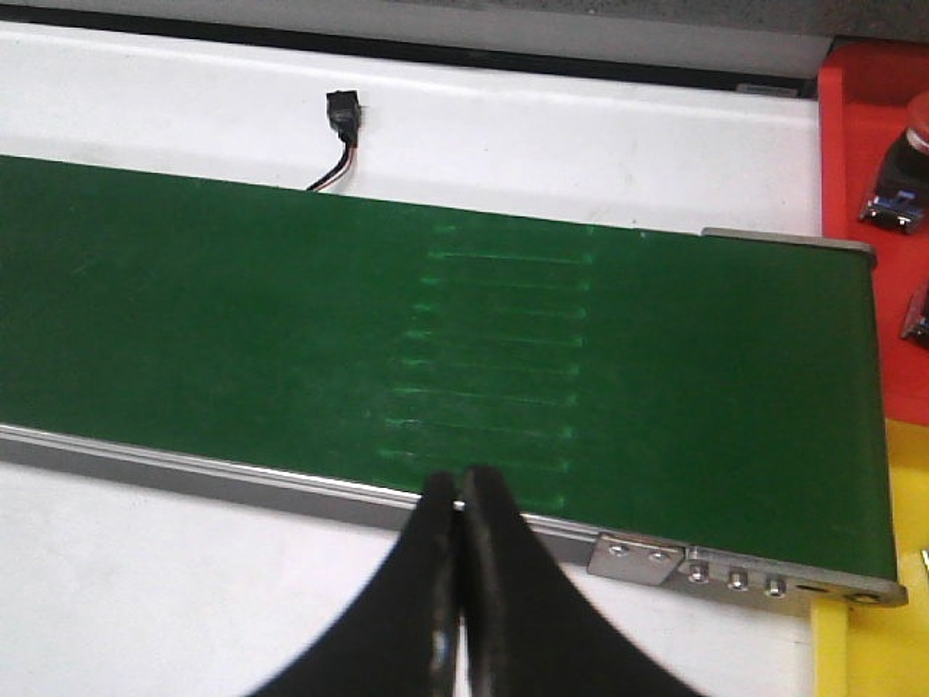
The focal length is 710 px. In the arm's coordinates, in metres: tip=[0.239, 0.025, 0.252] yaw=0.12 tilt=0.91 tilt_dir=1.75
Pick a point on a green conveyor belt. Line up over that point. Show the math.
Green conveyor belt: at (659, 384)
Going straight down, the gripper lands at: (516, 666)
Offset right in the picture: about 0.067 m
Offset up in the picture: about 0.108 m
Picture right, in the arm's axes = (cos(yaw), sin(yaw)) = (cos(0.12), sin(0.12)) = (0.993, 0.120)
Picture up, in the arm's axes = (-sin(yaw), cos(yaw)) = (-0.120, 0.993)
Move = offset right * picture right + offset up * picture up = 0.067 * (0.993, 0.120) + 0.108 * (-0.120, 0.993) = (0.054, 0.115) m
Target = tip + move = (0.239, 0.025) + (0.054, 0.115) = (0.293, 0.140) m
Distance to move = sqrt(0.054^2 + 0.115^2) = 0.127 m
Lined up before the move (within 0.02 m)? 0.127 >= 0.02, so no
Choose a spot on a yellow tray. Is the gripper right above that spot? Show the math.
Yellow tray: at (873, 649)
Going straight down, the gripper lands at: (516, 666)
Offset right in the picture: about 0.154 m
Offset up in the picture: about 0.011 m
Picture right, in the arm's axes = (cos(yaw), sin(yaw)) = (cos(0.12), sin(0.12)) = (0.993, 0.120)
Picture up, in the arm's axes = (-sin(yaw), cos(yaw)) = (-0.120, 0.993)
Move = offset right * picture right + offset up * picture up = 0.154 * (0.993, 0.120) + 0.011 * (-0.120, 0.993) = (0.152, 0.029) m
Target = tip + move = (0.239, 0.025) + (0.152, 0.029) = (0.391, 0.054) m
Distance to move = sqrt(0.152^2 + 0.029^2) = 0.155 m
Lined up (within 0.02 m)? 0.155 >= 0.02, so no
